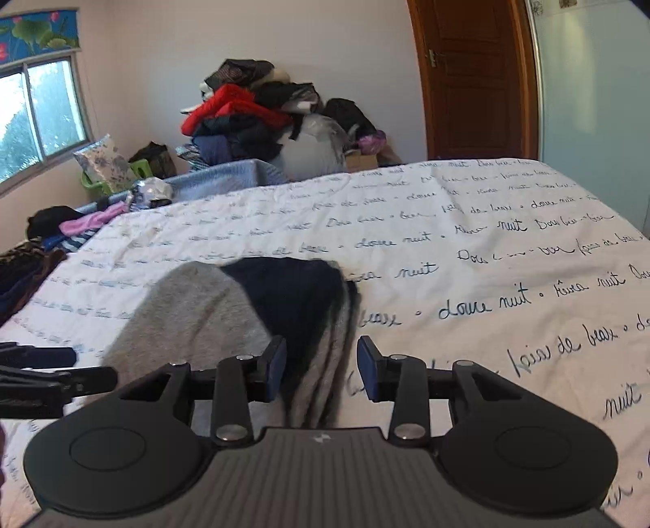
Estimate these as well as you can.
**Question:** What is the true 3D distance from the point at x=424, y=42 to the point at x=77, y=244?
a: 2.39 m b: 6.48 m c: 3.93 m
**Answer:** a: 2.39 m

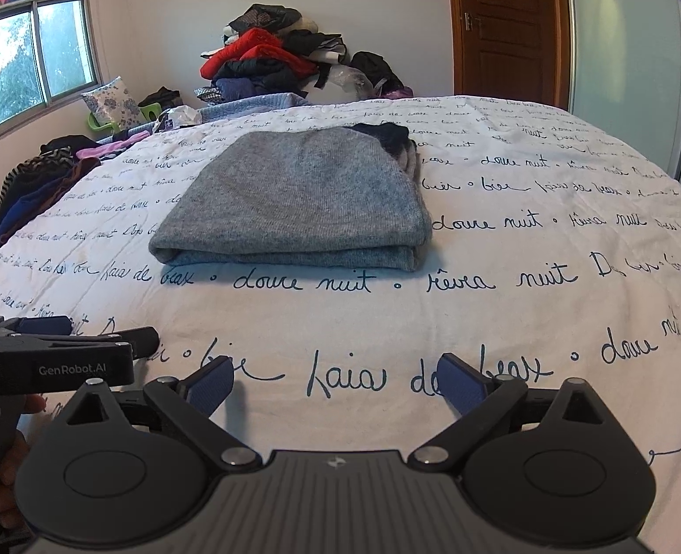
**Question:** What is the true 3D distance from the point at x=203, y=145 to the point at x=470, y=22?
a: 4.38 m b: 2.29 m c: 1.20 m
**Answer:** b: 2.29 m

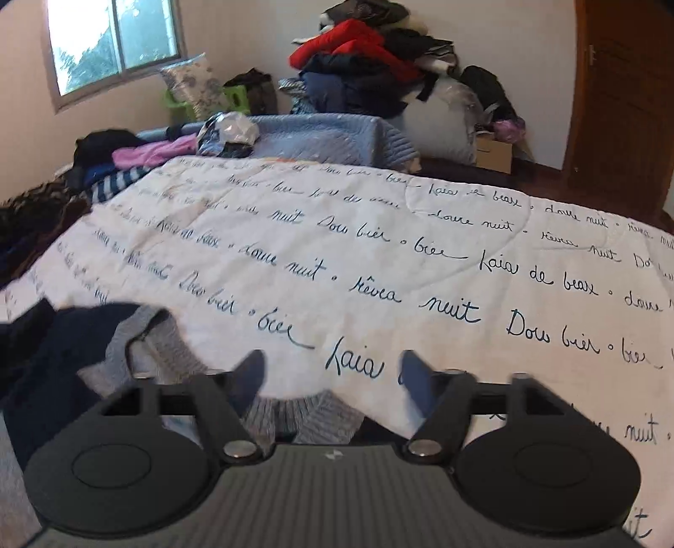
**Question:** What is the true 3D distance from the point at x=497, y=298 to the point at x=85, y=293?
a: 0.15 m b: 0.09 m c: 0.43 m d: 0.25 m
**Answer:** c: 0.43 m

